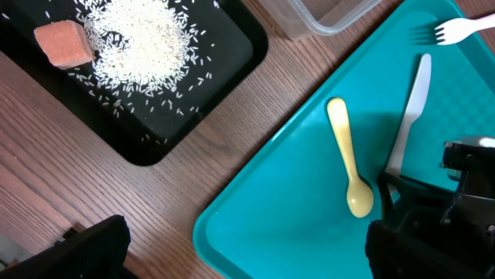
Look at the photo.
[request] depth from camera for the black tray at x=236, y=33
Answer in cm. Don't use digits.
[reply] twenty-seven centimetres
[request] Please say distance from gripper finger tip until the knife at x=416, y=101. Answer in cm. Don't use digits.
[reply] thirty centimetres
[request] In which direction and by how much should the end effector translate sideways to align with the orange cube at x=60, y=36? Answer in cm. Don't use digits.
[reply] eighteen centimetres to the left
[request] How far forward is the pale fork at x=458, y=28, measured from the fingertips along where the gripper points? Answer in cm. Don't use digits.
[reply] twenty-three centimetres
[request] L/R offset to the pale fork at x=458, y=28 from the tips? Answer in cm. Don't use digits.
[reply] twenty-three centimetres to the right
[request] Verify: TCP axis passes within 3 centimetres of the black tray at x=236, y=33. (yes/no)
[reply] no
